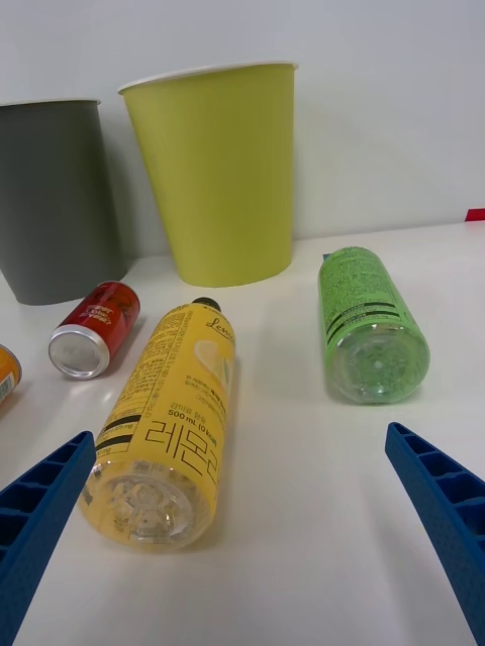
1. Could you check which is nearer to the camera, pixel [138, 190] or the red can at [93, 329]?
the red can at [93, 329]
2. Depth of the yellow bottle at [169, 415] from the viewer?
7.3 in
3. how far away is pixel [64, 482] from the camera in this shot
4.6 in
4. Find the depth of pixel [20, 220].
18.1 in
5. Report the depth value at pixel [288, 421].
10.4 in
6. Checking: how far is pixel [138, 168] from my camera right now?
23.0 in
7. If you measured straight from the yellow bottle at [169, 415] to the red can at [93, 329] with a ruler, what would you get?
6.7 in
